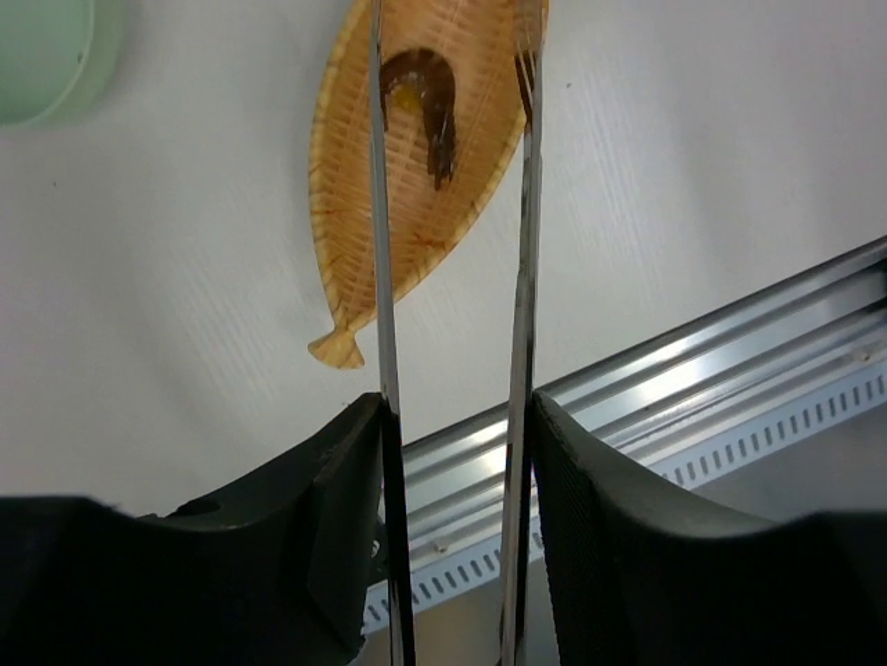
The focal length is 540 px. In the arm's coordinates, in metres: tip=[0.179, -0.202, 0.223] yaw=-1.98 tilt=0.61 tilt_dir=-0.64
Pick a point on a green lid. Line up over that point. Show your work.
Green lid: pixel (60, 45)
Where the gripper would land: (410, 288)
Gap right in the image ≈ -0.175 m
Gap up in the image ≈ 0.129 m
Image right, in the arm's axes = (cos(yaw), sin(yaw)) = (cos(-1.98), sin(-1.98)) = (-0.398, -0.917)
Image up, in the arm's axes = (-sin(yaw), cos(yaw)) = (0.917, -0.398)
Move = gap right × image right + gap up × image up = -0.175 × (-0.398, -0.917) + 0.129 × (0.917, -0.398) = (0.188, 0.109) m
Goal = tip + move = (0.179, -0.202) + (0.188, 0.109) = (0.367, -0.093) m
Distance to move = √(0.188² + 0.109²) = 0.217 m
Lined up before moving (within 0.02 m)? 0.217 ≥ 0.02, so no
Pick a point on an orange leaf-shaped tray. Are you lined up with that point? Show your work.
Orange leaf-shaped tray: pixel (473, 33)
Where the gripper would land: (410, 288)
Gap right in the image ≈ 0.040 m
Gap up in the image ≈ 0.137 m
Image right, in the arm's axes = (cos(yaw), sin(yaw)) = (cos(-1.98), sin(-1.98)) = (-0.398, -0.917)
Image up, in the arm's axes = (-sin(yaw), cos(yaw)) = (0.917, -0.398)
Move = gap right × image right + gap up × image up = 0.040 × (-0.398, -0.917) + 0.137 × (0.917, -0.398) = (0.110, -0.091) m
Goal = tip + move = (0.179, -0.202) + (0.110, -0.091) = (0.289, -0.293) m
Distance to move = √(0.110² + (-0.091)²) = 0.143 m
Lined up (within 0.02 m)? 0.143 ≥ 0.02, so no
